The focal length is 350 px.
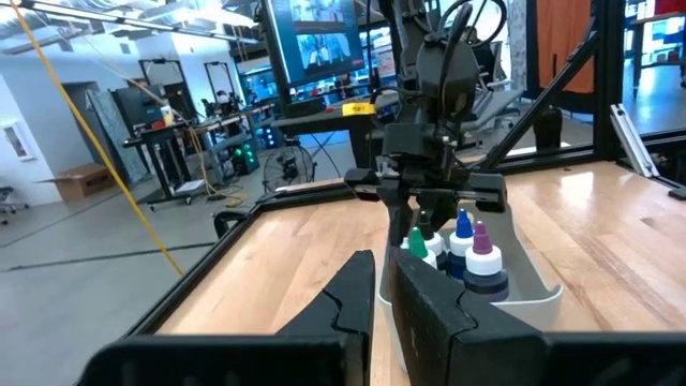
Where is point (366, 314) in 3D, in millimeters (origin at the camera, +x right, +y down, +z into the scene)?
(4, 22, 65)

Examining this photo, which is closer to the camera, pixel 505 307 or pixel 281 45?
pixel 505 307

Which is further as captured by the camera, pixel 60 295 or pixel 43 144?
pixel 43 144

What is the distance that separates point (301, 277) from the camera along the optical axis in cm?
50.7

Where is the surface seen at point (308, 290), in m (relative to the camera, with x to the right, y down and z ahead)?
(-0.051, 0.127, 0.474)

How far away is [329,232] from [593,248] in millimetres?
395

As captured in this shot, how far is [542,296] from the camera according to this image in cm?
30.7

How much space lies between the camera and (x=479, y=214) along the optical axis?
41.2 centimetres

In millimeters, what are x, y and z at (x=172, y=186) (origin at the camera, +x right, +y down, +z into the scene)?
(-2232, -138, 4446)

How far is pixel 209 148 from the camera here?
4379 mm

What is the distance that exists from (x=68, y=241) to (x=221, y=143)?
78.71 inches

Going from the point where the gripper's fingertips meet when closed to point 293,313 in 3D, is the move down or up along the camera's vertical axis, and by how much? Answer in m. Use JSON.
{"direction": "down", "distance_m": 0.126}

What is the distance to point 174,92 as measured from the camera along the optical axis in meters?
4.34

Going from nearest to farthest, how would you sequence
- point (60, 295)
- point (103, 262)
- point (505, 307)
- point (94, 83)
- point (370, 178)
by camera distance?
point (505, 307), point (370, 178), point (60, 295), point (103, 262), point (94, 83)

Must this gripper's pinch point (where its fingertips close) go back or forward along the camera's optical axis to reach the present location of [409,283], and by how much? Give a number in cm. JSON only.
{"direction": "back", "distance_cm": 2.8}

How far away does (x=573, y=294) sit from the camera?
0.36m

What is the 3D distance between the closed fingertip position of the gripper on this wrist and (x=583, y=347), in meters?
0.08

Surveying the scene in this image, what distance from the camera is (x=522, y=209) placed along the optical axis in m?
0.56

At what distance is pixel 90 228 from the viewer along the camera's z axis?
4.01 m

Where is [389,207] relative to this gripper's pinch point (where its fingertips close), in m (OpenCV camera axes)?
(0.040, -0.007, 0.284)

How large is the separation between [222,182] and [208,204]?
0.69 metres

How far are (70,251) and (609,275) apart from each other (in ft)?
14.19

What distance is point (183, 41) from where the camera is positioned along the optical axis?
5.02m

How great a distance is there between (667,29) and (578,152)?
4888 mm

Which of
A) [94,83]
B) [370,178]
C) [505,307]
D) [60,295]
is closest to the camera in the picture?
[505,307]

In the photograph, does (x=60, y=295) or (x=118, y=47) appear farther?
(x=118, y=47)

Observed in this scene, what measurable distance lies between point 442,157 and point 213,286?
1.286 feet
